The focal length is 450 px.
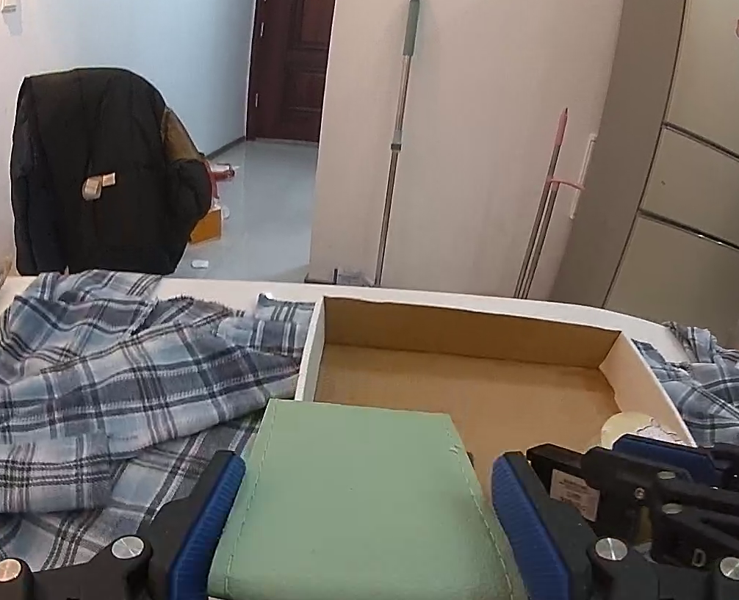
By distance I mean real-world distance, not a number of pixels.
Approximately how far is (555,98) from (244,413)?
4.936 ft

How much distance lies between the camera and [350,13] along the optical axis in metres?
1.290

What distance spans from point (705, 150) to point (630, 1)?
603 millimetres

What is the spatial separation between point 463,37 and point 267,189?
1.921 meters

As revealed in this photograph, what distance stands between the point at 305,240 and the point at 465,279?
0.931m

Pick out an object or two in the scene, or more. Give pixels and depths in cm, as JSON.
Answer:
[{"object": "flat green case", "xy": [362, 506], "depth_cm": 10.9}, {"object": "black jacket", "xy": [105, 174], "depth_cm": 109.8}, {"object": "plaid cloth", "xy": [76, 374], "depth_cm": 25.3}, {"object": "open cardboard box", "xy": [464, 314], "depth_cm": 31.6}]

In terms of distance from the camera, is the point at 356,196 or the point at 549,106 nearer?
the point at 549,106

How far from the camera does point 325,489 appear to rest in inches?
4.46

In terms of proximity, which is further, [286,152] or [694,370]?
[286,152]

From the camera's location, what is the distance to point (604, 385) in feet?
1.064

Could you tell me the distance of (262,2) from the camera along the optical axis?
3.454 meters

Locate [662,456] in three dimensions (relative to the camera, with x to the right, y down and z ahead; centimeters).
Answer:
(13.1, 6.7, 16.2)

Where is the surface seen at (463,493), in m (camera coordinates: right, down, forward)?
(0.027, 0.055, 0.119)

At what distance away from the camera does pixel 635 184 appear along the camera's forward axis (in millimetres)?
1068

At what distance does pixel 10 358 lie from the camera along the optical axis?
25.0cm

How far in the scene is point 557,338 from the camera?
1.067ft

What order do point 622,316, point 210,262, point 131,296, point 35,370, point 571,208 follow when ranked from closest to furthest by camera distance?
point 35,370, point 131,296, point 622,316, point 571,208, point 210,262

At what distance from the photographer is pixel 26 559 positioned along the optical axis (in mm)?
149
